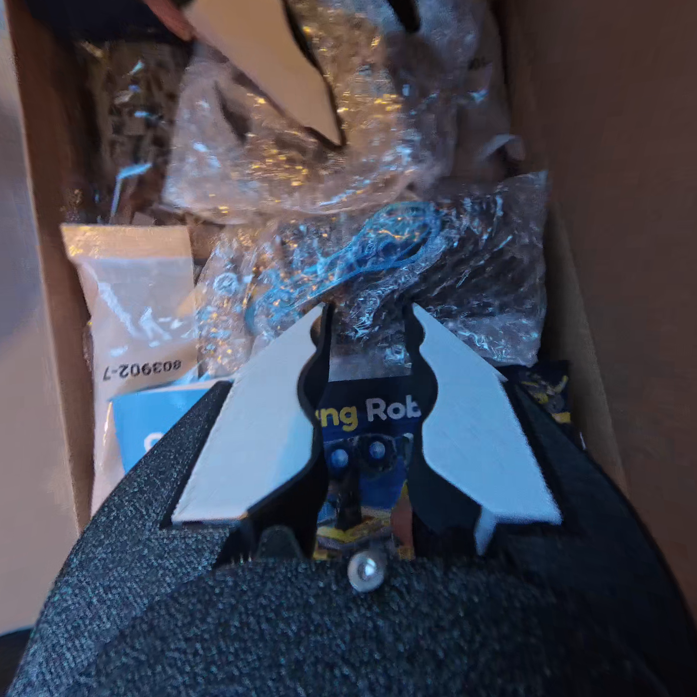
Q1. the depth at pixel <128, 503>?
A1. 0.068 m, roughly.

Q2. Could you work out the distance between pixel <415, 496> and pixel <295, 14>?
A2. They're about 0.185 m apart.

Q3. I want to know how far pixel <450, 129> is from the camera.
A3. The camera is 0.162 m from pixel <450, 129>.

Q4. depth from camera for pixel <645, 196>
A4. The depth is 0.109 m.

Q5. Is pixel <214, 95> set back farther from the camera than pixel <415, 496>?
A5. Yes

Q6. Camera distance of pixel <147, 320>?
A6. It's about 0.158 m away.

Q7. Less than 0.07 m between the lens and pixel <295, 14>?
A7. No

